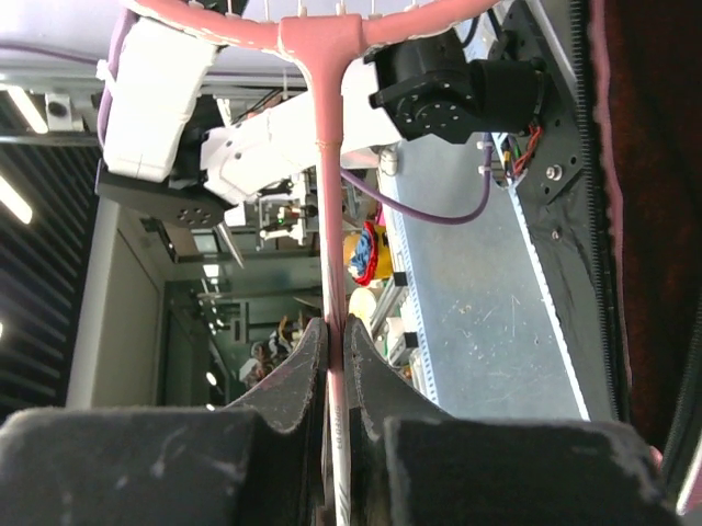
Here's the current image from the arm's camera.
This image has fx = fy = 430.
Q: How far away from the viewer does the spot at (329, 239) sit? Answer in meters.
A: ~0.128 m
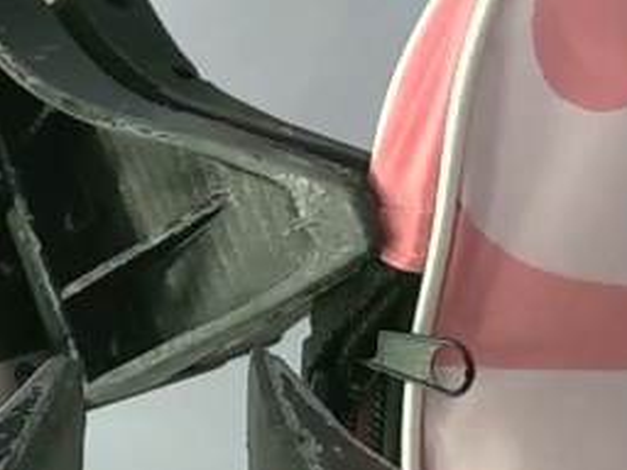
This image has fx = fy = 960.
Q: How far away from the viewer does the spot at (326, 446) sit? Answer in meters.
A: ~0.105 m
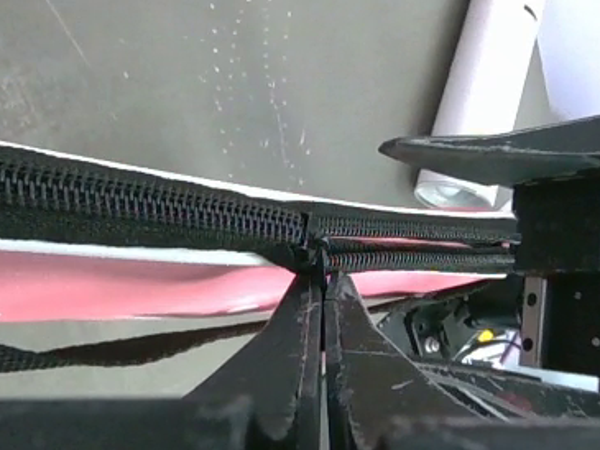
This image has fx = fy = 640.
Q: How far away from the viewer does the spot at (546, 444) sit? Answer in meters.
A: ~0.032 m
